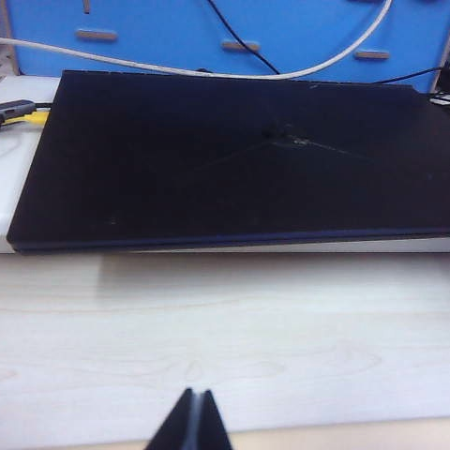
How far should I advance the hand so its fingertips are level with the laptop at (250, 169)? 216 mm in the pointing direction.
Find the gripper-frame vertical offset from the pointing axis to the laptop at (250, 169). Move the gripper 31 mm down.
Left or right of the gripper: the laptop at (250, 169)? Hmm, right.
